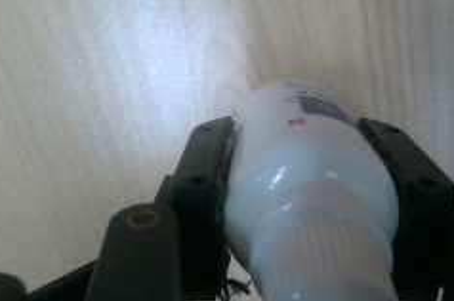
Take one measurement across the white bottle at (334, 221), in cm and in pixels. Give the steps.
Real size ≈ 3.1 cm
Endpoints: (225, 223), (395, 220)
Size in pixels = √((395 − 225)² + (223 − 220)²) = 170 px
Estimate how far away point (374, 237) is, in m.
0.066
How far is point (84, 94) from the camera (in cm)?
13.7
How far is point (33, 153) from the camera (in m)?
0.144
